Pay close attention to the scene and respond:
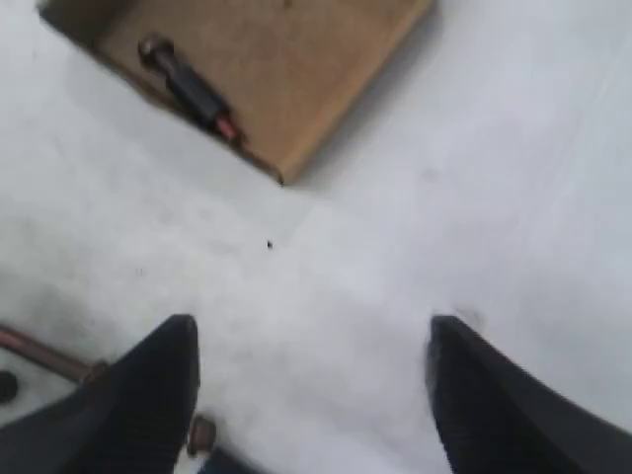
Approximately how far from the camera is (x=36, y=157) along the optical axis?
265 mm

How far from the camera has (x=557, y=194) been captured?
263mm

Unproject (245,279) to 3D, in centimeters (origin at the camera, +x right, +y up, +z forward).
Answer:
(-3.8, -3.4, 25.6)

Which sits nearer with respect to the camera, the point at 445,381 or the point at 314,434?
the point at 445,381

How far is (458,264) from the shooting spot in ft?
0.845

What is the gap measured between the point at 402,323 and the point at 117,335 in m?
0.147

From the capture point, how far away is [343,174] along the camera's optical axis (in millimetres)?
264

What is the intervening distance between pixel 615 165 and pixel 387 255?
0.133 metres

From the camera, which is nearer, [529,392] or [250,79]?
[529,392]

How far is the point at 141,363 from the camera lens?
0.297 ft

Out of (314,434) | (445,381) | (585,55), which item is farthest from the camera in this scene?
(585,55)

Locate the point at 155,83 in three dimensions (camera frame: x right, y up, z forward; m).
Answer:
(-0.089, 0.073, 0.271)

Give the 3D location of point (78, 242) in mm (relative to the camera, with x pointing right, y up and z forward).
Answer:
(-126, -14, 259)

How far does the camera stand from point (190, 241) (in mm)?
259

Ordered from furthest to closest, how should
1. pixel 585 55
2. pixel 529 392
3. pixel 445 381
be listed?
pixel 585 55 → pixel 445 381 → pixel 529 392

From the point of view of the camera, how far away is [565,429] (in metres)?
0.072

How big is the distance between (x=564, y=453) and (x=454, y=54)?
0.807 feet

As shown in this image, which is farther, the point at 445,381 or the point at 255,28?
the point at 255,28

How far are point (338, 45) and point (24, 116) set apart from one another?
0.177m

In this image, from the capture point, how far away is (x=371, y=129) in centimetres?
26.8

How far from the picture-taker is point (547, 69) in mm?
273

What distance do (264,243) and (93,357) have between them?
0.341ft

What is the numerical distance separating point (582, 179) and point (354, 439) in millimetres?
182
